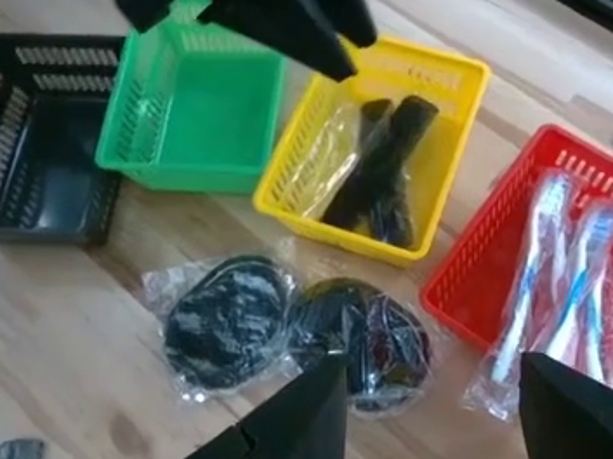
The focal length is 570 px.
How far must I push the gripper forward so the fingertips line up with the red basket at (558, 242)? ~23.3 cm
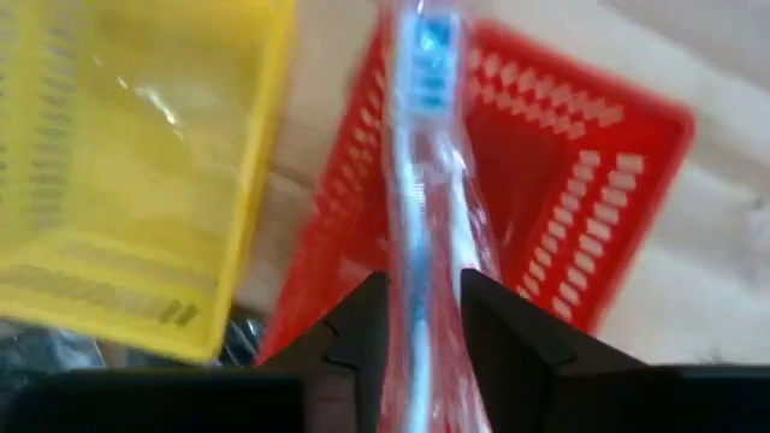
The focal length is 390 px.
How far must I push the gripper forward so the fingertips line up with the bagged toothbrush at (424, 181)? ~2.5 cm
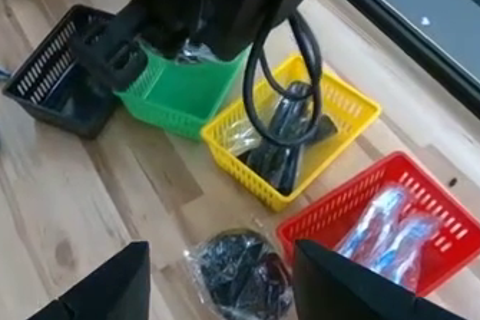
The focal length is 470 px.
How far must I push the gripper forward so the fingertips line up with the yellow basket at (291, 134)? ~37.9 cm
